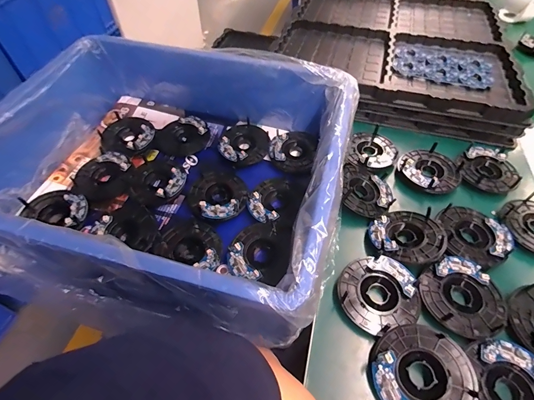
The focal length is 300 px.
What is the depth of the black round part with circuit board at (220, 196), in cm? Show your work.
Endpoints: (187, 196), (247, 196)
Physical size ≈ 10.5 cm
Size in pixels = 247 - 187 = 60 px
Depth = focal length * physical size / size in pixels = 300 * 10.5 / 60 = 52.5 cm
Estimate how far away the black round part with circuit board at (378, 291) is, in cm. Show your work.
Endpoints: (337, 295), (419, 295)
Physical size ≈ 10.8 cm
Size in pixels = 419 - 337 = 82 px
Depth = focal length * physical size / size in pixels = 300 * 10.8 / 82 = 39.5 cm
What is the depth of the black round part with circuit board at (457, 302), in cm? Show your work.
Endpoints: (439, 260), (491, 337)
Physical size ≈ 12.0 cm
Size in pixels = sqrt((491 - 439)^2 + (337 - 260)^2) = 93 px
Depth = focal length * physical size / size in pixels = 300 * 12.0 / 93 = 38.7 cm
